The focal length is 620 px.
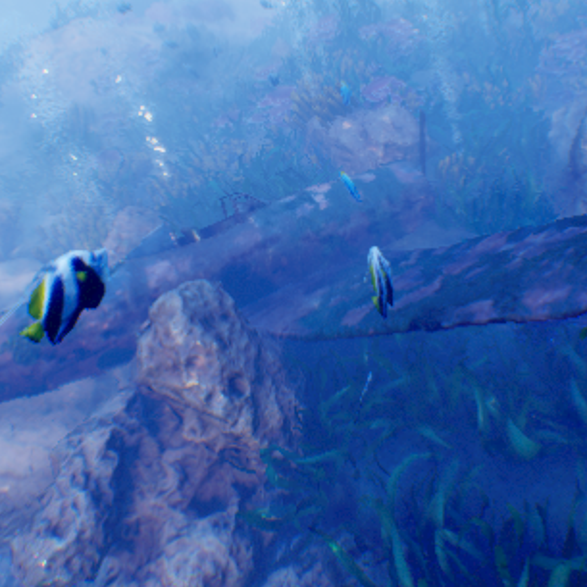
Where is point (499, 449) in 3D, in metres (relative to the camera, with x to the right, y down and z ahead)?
(2.15, 1.55, 6.82)

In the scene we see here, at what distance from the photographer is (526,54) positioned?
15360 mm

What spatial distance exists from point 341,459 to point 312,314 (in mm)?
1889

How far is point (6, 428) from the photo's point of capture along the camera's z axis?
28.2ft

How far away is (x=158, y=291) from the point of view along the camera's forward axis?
914 centimetres

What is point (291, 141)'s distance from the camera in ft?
49.9

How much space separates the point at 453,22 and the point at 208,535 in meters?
16.4

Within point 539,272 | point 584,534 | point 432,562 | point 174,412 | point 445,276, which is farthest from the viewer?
point 174,412

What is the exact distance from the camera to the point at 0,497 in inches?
323

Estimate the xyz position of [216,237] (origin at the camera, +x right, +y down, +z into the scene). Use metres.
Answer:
(-1.19, -0.93, 9.55)

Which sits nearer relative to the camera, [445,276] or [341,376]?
[445,276]

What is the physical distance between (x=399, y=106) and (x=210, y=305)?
7612 millimetres

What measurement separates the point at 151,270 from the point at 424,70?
33.4ft

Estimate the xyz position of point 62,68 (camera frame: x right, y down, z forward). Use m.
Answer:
(-8.52, -8.35, 21.63)

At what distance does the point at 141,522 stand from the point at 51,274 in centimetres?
496

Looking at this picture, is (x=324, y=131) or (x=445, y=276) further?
(x=324, y=131)

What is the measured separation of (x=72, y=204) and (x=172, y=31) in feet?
43.0

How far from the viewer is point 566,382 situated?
7.31 m

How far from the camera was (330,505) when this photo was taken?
7.84 meters

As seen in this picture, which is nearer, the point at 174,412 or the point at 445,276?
the point at 445,276

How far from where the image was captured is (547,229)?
268 inches

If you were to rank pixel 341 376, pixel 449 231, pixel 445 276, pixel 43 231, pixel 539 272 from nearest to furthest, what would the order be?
pixel 539 272
pixel 445 276
pixel 341 376
pixel 449 231
pixel 43 231

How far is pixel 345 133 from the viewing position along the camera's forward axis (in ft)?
42.3
